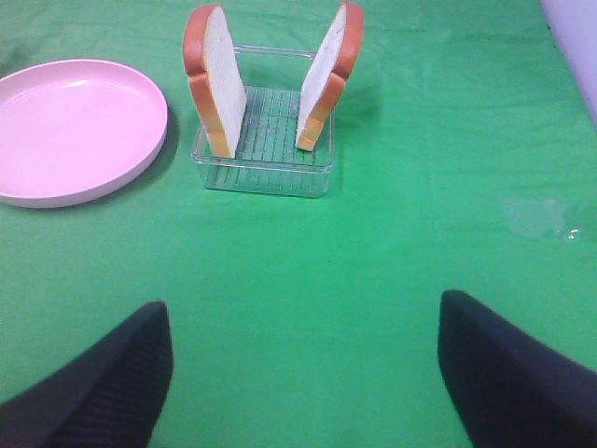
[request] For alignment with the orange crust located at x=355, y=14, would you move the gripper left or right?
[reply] right
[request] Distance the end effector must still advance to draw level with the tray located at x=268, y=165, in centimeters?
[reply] around 31.5 centimeters
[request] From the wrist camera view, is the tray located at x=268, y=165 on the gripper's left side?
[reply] yes
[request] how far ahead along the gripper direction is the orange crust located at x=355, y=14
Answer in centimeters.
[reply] around 37.9 centimeters
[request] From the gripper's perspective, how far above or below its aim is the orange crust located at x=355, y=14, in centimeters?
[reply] up 8.4 centimeters
